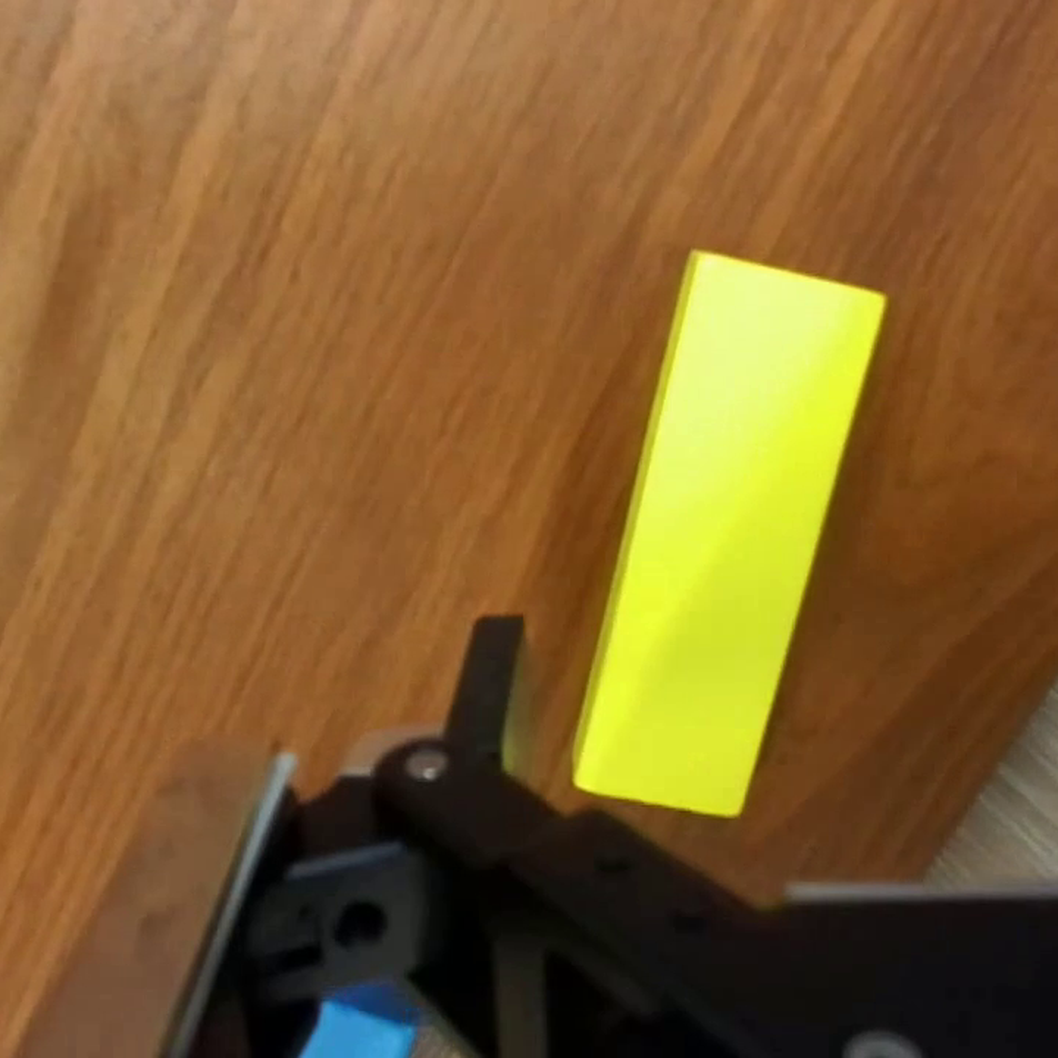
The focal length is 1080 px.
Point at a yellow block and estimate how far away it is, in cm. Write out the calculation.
Position in the image: (775, 328)
Edges: (657, 802), (789, 272)
Apparent size = √((789 − 657)² + (802 − 272)²) = 546 px
True size ≈ 8.9 cm
Distance from the camera = focal length × true size / apparent size = 1080 × 8.9 / 546 = 17.6 cm
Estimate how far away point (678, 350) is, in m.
0.162
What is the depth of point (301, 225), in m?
0.170
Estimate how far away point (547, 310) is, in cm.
17.6
